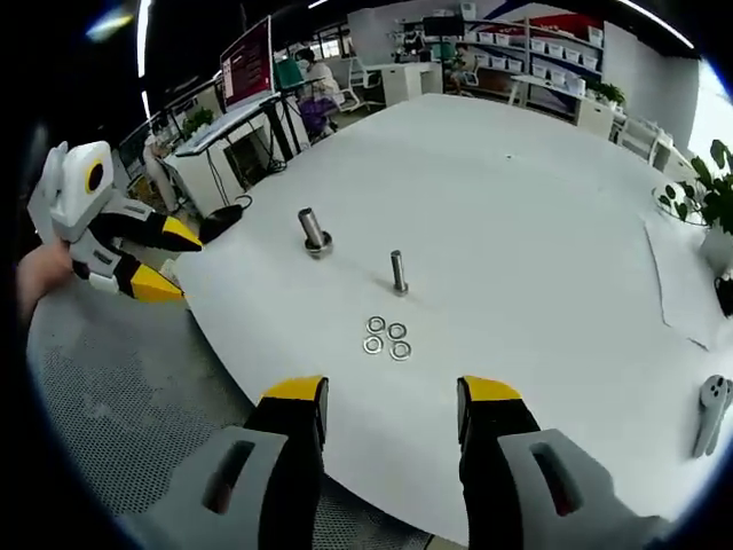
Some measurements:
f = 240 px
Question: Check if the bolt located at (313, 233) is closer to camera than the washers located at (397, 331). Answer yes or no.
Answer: no

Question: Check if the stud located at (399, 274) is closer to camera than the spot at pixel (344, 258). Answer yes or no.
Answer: yes

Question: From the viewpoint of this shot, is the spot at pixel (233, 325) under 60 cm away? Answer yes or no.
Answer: yes

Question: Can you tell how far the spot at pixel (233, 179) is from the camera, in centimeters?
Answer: 166.5 cm

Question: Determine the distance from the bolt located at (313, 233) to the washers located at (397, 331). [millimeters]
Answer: 154 mm

